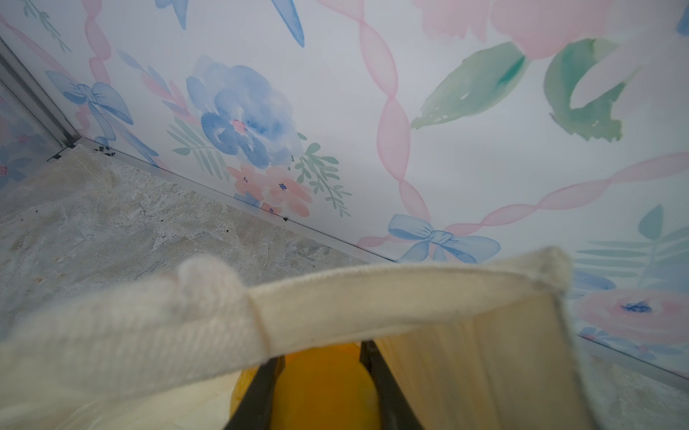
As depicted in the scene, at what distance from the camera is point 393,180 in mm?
308

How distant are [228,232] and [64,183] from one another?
0.926 feet

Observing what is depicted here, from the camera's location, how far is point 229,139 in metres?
0.35

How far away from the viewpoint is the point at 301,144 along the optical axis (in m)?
0.32

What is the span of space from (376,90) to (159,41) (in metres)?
0.25

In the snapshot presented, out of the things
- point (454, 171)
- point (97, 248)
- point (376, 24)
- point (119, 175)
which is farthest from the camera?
point (119, 175)

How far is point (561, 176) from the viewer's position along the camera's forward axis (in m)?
0.23

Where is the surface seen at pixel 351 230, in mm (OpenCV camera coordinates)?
(37, 23, 404)

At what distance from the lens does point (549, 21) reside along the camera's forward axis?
16.5 centimetres

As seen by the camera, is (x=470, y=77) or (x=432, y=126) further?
(x=432, y=126)

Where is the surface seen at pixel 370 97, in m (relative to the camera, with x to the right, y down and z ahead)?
(0.042, -0.112, 0.244)

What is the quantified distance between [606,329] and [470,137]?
14.52 inches

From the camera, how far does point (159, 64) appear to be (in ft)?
0.97

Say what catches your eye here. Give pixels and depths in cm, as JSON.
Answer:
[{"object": "wallpaper", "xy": [335, 111], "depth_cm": 26.8}]

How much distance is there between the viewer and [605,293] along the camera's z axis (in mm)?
308

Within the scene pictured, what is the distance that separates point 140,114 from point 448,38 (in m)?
0.43

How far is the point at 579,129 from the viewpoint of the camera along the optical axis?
0.20m

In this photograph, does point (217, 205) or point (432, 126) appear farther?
point (217, 205)
